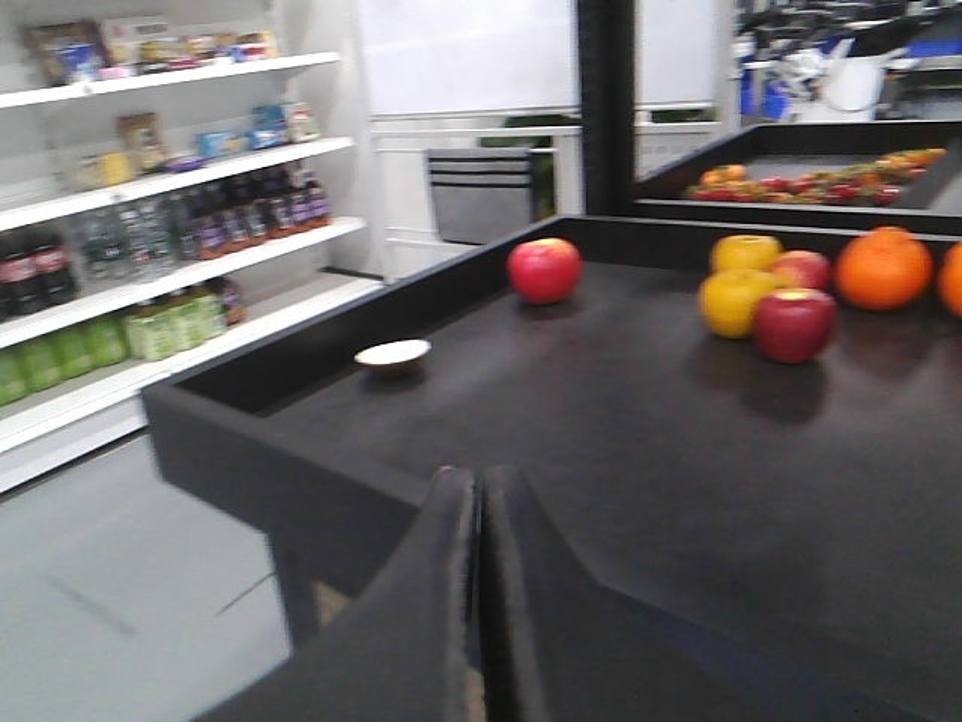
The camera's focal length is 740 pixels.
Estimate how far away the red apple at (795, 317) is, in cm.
77.0
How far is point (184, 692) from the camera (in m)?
1.387
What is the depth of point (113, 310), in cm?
252.4
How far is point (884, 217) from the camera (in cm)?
99.2
